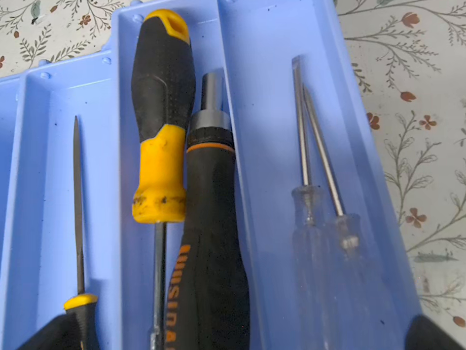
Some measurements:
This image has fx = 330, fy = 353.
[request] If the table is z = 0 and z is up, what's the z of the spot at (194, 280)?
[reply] Its height is 141 mm.
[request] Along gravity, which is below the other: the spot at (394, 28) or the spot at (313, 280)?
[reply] It's the spot at (394, 28).
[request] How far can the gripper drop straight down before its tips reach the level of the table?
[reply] I'd estimate 170 mm.
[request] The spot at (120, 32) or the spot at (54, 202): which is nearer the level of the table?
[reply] The spot at (54, 202) is lower.
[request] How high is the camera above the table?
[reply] It's 274 mm up.
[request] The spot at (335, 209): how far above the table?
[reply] Its height is 115 mm.
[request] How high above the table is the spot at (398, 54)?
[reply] Its height is 0 mm.
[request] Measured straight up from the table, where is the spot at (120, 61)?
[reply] It's 127 mm up.
